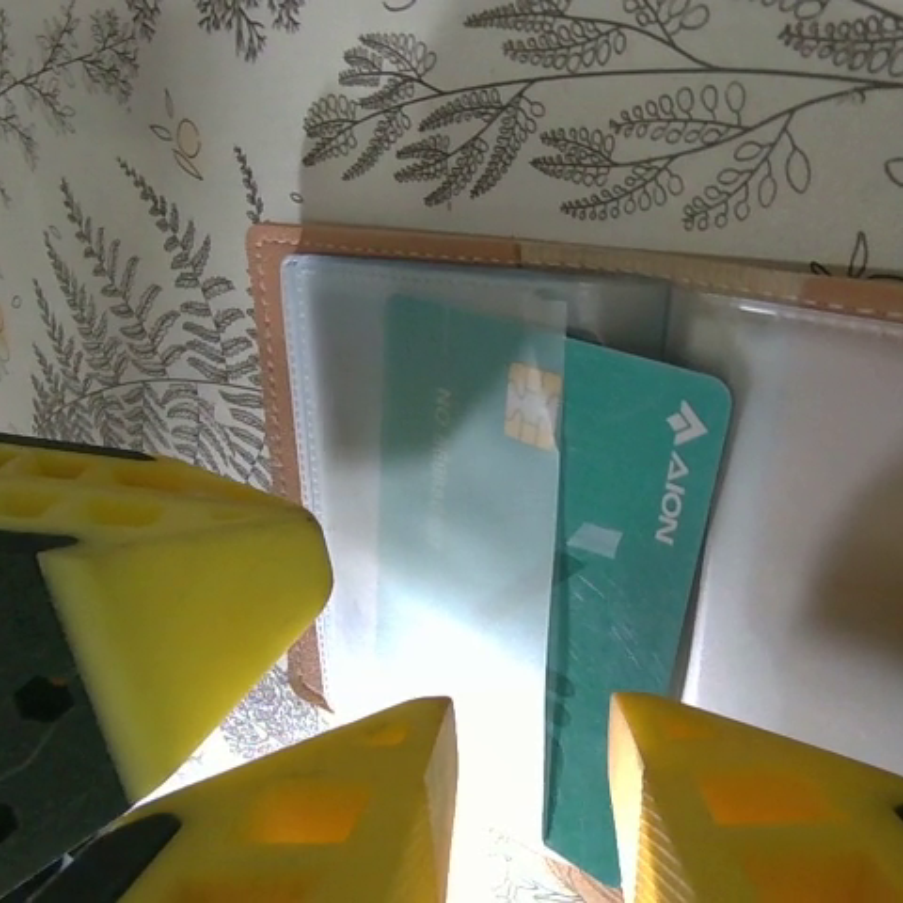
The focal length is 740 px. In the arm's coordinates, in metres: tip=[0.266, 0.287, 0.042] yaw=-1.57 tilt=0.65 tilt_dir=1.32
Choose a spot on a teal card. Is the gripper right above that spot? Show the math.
Teal card: at (642, 422)
Where the gripper would land: (605, 666)
Gap right in the image ≈ 0.005 m
Gap up in the image ≈ 0.037 m
Image right, in the arm's axes = (cos(yaw), sin(yaw)) = (cos(-1.57), sin(-1.57)) = (0.001, -1.000)
Image up, in the arm's axes = (-sin(yaw), cos(yaw)) = (1.000, 0.001)
Move = gap right × image right + gap up × image up = 0.005 × (0.001, -1.000) + 0.037 × (1.000, 0.001) = (0.037, -0.005) m
New position = tip + move = (0.266, 0.287) + (0.037, -0.005) = (0.303, 0.282) m
Length of the move = √(0.037² + (-0.005)²) = 0.037 m
Lined up (within 0.02 m)? 0.037 ≥ 0.02, so no
